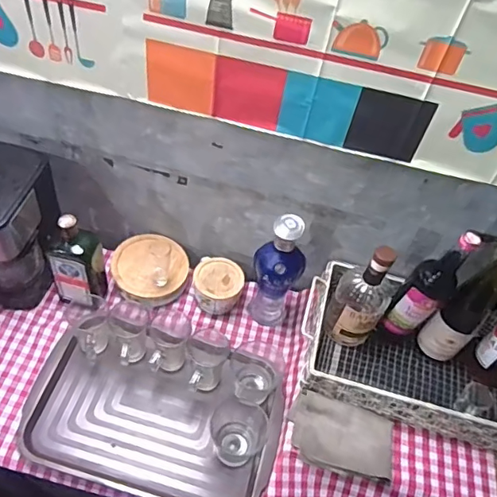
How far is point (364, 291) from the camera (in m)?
0.826
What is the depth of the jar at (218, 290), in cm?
99.6
